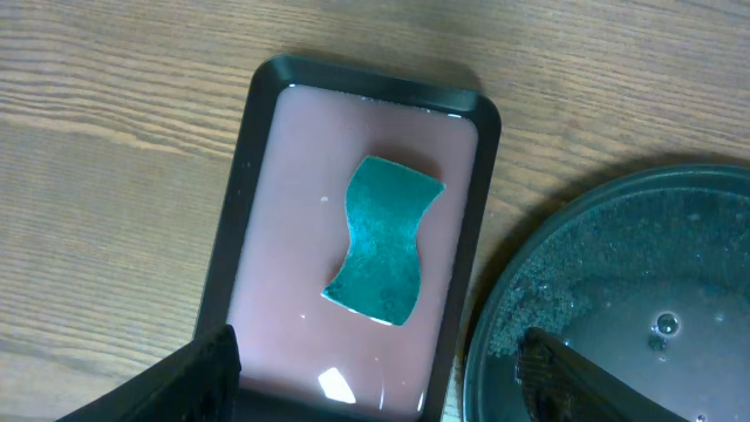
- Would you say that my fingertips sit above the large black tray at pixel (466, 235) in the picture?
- No
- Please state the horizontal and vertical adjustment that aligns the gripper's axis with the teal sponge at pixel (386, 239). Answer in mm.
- 7 millimetres right, 72 millimetres down
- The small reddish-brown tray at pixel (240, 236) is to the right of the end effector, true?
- No
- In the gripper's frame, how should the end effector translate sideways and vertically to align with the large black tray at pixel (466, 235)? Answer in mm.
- 71 millimetres right, 78 millimetres down
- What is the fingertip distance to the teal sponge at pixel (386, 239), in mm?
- Around 189 millimetres
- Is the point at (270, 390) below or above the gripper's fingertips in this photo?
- Below
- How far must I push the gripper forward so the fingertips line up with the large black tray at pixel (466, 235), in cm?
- Around 19.4 centimetres
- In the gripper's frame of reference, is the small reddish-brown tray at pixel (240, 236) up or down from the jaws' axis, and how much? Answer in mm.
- 81 millimetres down
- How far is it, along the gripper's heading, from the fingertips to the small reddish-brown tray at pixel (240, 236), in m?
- Around 0.195 metres
